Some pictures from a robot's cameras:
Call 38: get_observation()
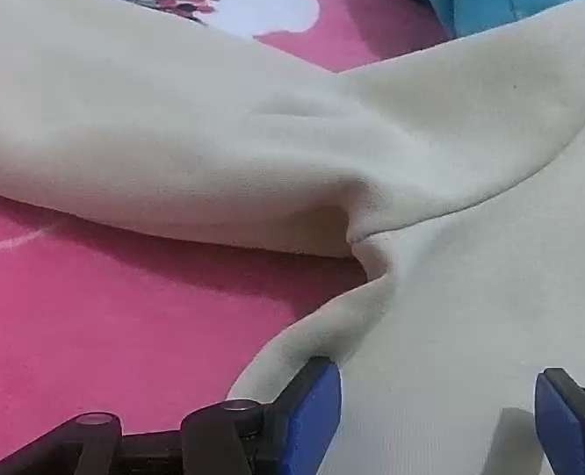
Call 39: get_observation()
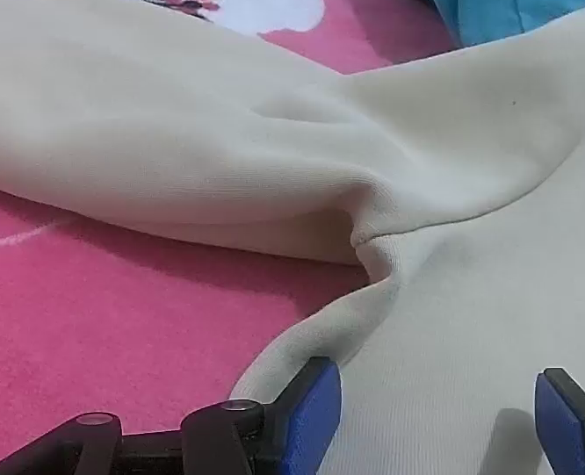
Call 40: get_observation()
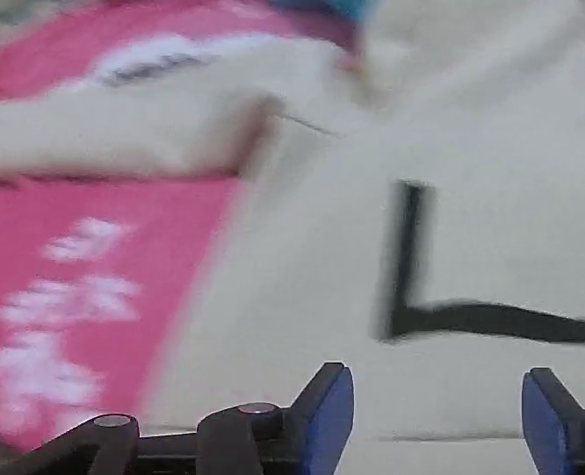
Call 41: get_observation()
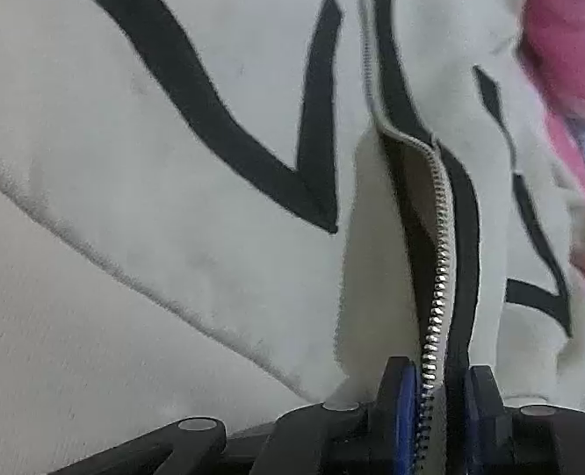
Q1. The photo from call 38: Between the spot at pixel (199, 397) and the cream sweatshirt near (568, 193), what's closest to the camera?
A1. The spot at pixel (199, 397), I think.

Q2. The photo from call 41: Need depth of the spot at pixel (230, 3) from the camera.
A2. About 19.6cm from the camera.

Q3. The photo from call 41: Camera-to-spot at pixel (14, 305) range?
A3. Around 9.8cm.

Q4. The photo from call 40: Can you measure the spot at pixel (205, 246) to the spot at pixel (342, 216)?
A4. I get 7.2cm.

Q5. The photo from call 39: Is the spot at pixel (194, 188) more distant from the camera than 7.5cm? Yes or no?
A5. yes

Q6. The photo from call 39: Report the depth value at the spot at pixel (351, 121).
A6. I'd say 19.6cm.

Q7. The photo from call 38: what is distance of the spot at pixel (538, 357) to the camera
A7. I'd say 16.5cm.

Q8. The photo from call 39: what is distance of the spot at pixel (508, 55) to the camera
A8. It's roughly 19.8cm from the lens.

